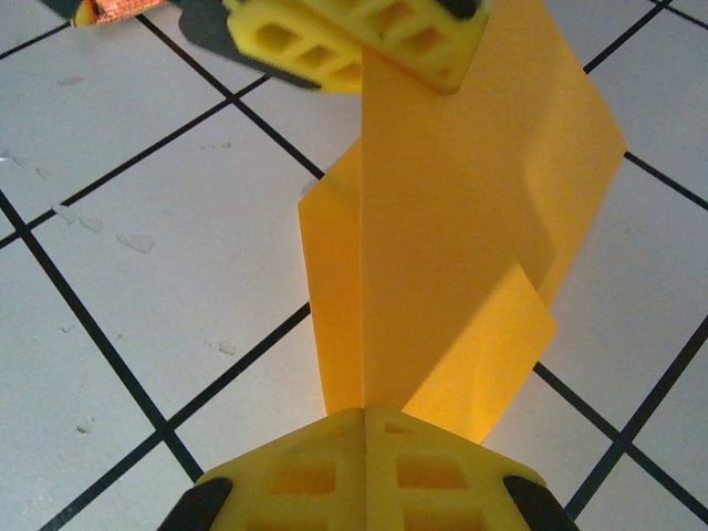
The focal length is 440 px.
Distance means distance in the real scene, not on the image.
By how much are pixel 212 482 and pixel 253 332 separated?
0.088 m

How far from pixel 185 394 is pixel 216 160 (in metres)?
0.095

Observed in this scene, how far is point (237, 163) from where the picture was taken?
0.181 m

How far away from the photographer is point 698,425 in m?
0.135

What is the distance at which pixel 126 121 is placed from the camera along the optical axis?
0.191 meters

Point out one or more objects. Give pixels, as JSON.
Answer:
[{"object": "crinkly red packet", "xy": [111, 9]}]

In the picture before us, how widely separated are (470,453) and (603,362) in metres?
0.098

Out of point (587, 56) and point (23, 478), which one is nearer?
point (23, 478)

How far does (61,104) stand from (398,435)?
212 millimetres

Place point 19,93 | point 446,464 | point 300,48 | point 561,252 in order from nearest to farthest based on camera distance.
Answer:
point 446,464 < point 300,48 < point 561,252 < point 19,93

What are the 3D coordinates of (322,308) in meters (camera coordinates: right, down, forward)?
(-0.011, 0.013, 0.153)

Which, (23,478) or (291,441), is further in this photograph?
(23,478)

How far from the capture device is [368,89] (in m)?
0.092

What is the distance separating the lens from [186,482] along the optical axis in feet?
0.423

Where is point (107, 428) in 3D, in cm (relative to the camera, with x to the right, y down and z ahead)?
(-7.7, 5.0, 13.5)

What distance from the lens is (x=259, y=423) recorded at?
13.6 centimetres

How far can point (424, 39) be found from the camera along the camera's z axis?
0.300 feet

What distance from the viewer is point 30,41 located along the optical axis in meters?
0.215
